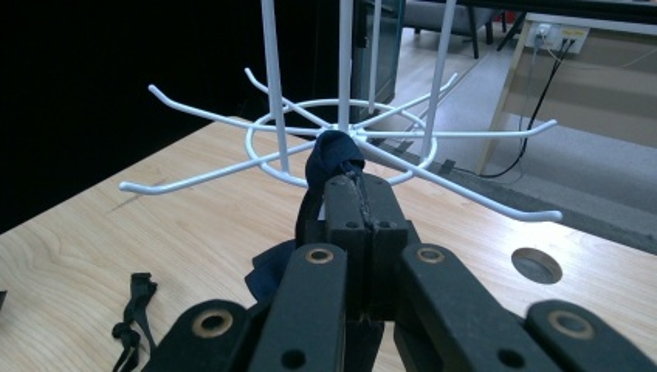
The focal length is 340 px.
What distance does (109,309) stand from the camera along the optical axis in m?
0.324

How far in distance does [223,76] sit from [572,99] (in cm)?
133.3

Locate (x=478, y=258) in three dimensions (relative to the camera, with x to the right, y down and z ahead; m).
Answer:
(0.167, 0.079, 0.370)

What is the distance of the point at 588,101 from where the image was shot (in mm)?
1168

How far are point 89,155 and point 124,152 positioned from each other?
0.375ft

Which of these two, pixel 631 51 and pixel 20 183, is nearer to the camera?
pixel 20 183

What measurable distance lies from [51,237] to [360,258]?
1.520 ft

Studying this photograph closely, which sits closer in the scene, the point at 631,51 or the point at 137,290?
the point at 137,290

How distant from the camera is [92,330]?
1.006 ft

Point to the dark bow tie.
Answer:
(332, 154)

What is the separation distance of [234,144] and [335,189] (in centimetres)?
48.9

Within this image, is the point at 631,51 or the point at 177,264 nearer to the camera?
the point at 177,264

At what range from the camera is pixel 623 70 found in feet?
3.516

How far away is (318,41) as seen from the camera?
127.2 cm

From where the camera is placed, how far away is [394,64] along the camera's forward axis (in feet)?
6.301

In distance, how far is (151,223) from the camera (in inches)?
16.36

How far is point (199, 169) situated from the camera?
504mm

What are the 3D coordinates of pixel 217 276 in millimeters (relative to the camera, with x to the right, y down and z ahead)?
(-115, 95, 353)
